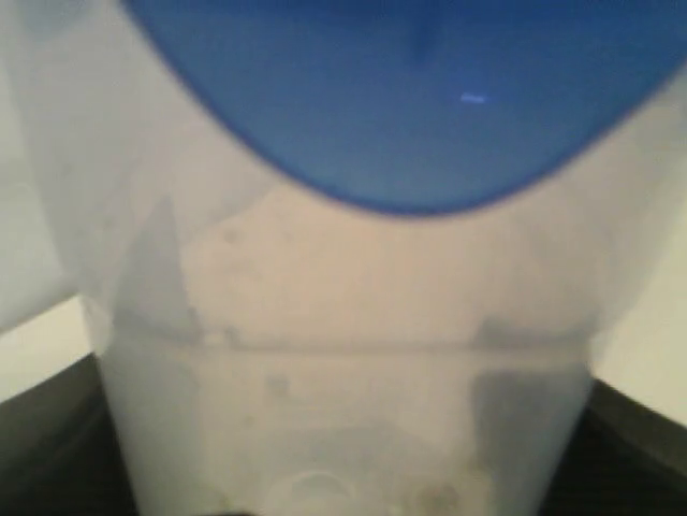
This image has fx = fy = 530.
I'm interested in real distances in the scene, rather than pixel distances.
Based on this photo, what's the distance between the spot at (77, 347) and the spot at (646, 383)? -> Approximately 36.7 cm
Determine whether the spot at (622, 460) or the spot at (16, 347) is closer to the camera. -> The spot at (622, 460)
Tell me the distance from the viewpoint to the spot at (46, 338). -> Approximately 37.9 cm
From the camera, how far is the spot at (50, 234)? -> Approximately 39.1 cm
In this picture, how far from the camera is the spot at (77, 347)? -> Approximately 36.9 cm
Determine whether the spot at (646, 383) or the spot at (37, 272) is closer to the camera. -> The spot at (646, 383)
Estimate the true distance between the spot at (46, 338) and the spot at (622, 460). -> Approximately 39.2 cm
